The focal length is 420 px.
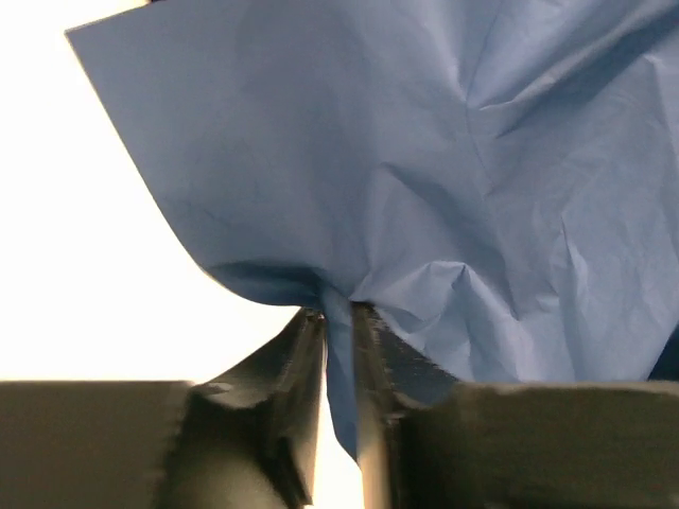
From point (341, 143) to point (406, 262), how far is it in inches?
1.88

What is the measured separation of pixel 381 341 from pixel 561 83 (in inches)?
4.52

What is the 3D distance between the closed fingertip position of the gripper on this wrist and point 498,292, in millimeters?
66

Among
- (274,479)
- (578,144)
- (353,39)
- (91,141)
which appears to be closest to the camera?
(274,479)

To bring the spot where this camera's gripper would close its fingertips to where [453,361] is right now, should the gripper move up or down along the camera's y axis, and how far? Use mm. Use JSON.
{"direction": "down", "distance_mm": 24}

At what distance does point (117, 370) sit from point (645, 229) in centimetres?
26.7

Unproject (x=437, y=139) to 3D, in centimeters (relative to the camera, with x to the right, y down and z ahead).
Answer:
(3.3, -4.2, 14.5)

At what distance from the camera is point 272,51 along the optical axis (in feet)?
0.432

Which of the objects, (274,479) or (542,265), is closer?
(274,479)

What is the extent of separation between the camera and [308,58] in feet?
0.437

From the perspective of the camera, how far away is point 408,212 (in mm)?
149

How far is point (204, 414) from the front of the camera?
0.040 meters

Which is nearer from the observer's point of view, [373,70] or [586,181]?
[373,70]

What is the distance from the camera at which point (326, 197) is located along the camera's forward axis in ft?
0.469

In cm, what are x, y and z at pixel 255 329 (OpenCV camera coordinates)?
(-4.5, 3.5, 21.7)

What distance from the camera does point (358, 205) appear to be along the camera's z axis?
0.144 meters

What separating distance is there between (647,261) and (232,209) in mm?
168

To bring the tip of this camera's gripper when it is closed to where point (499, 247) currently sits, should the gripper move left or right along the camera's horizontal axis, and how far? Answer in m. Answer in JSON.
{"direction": "right", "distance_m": 0.062}

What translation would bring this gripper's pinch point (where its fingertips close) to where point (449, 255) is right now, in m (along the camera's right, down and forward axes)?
(0.042, -0.019, 0.008)

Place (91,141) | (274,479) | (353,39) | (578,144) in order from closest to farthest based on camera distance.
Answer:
1. (274,479)
2. (353,39)
3. (578,144)
4. (91,141)

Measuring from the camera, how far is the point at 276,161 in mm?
140

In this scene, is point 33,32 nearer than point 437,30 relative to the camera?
No

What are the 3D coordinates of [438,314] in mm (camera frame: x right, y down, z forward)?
(37, 20, 160)

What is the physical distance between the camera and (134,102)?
5.51 inches

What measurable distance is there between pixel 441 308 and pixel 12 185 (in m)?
0.200

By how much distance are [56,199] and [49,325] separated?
7.3 cm

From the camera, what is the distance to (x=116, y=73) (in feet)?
0.453
